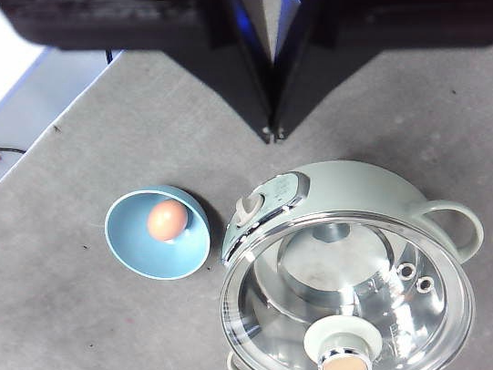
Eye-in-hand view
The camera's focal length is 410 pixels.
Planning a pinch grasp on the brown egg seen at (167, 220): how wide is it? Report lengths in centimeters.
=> Approximately 4.4 cm
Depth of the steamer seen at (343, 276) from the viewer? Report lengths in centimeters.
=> Approximately 50.9 cm
